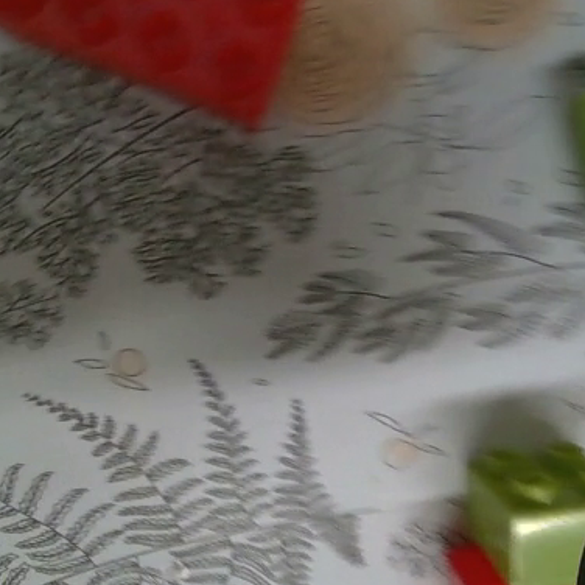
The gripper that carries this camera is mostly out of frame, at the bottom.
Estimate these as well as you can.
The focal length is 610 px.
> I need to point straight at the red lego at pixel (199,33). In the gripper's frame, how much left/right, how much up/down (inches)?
Left: 0.7 in / up: 2.9 in.
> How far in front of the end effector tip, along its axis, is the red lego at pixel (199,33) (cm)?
7.1 cm.
